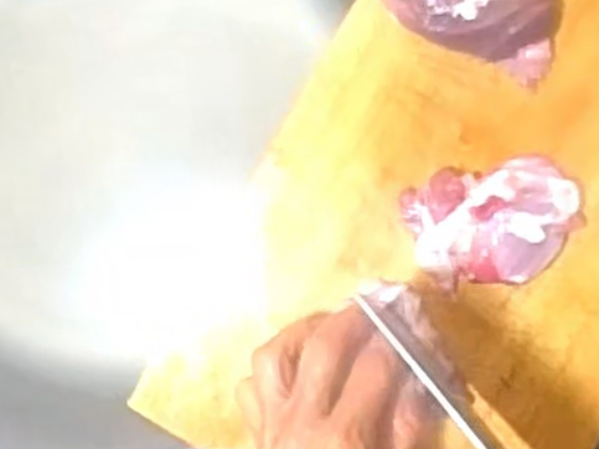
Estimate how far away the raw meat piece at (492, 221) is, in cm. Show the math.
Edges: (403, 219), (582, 219)
Real span ≈ 9.1 cm
Apparent span = 582 - 403 = 179 px
Focal length ≈ 940 px
Distance from the camera = focal length × real span / apparent span = 940 × 9.1 / 179 = 47.8 cm
